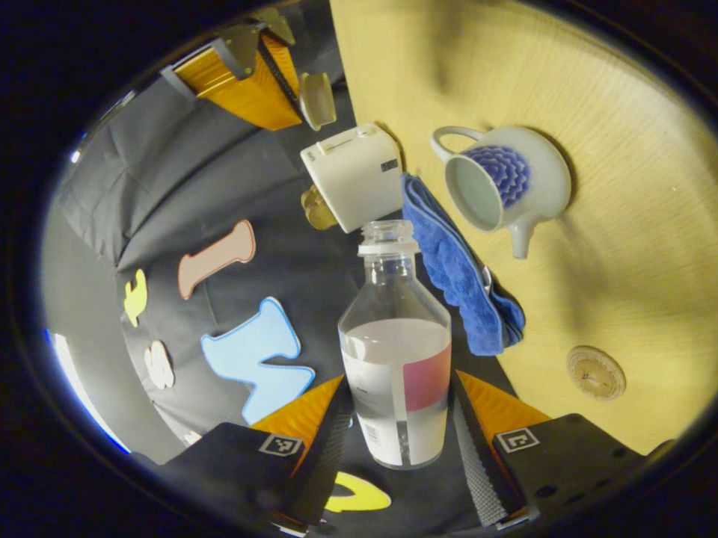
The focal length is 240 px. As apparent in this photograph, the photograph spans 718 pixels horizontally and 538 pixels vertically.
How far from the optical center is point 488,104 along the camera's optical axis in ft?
0.408

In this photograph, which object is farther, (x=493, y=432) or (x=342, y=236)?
(x=342, y=236)

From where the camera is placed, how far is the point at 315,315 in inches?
19.23

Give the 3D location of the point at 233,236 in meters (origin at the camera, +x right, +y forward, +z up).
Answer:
(-0.333, 0.566, 0.096)

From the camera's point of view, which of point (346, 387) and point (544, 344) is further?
point (544, 344)

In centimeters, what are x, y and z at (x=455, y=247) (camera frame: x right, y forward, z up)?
(14.1, 32.7, 3.6)

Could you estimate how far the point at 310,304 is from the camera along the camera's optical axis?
1.610 feet

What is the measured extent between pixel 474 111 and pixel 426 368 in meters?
0.223

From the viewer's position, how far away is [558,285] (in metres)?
0.172

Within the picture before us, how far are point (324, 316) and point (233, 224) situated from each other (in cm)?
37.0

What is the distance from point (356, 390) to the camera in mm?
111

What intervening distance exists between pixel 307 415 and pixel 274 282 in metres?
0.448

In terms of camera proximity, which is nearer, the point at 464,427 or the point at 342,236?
the point at 464,427

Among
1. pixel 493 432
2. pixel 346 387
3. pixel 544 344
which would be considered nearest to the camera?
pixel 493 432

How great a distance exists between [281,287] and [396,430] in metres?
0.444

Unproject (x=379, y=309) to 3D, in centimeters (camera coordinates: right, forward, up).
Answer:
(0.9, 10.8, -2.1)

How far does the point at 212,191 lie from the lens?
497 millimetres

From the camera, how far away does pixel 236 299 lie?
1.725 ft

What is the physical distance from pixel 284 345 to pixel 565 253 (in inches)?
20.52

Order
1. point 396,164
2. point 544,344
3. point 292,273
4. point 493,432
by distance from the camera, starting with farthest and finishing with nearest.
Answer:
point 292,273 → point 396,164 → point 544,344 → point 493,432

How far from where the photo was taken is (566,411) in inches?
8.37

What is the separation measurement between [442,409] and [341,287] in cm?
39.2

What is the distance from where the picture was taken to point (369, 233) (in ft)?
0.378
